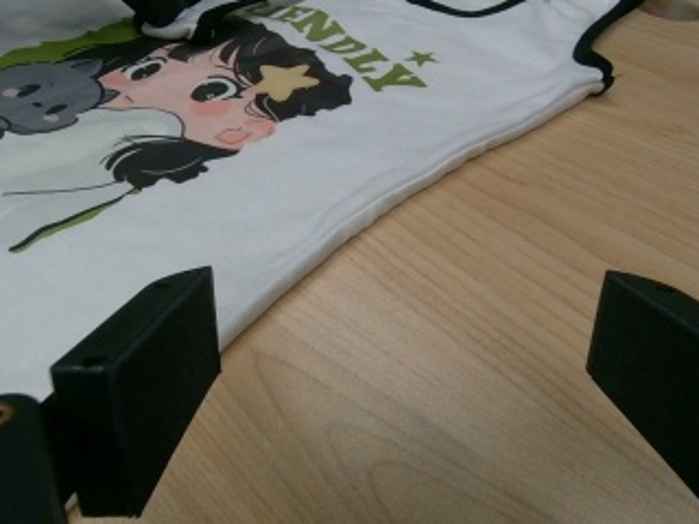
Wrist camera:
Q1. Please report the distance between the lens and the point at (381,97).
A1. 23.6 cm

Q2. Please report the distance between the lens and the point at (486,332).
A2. 14.7 cm

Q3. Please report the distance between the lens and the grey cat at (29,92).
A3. 23.3 cm

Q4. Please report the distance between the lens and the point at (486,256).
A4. 16.9 cm

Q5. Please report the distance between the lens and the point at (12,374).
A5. 13.3 cm

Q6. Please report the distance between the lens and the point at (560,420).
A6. 12.8 cm

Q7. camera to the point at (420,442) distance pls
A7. 12.3 cm

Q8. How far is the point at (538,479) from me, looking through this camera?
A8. 11.7 cm

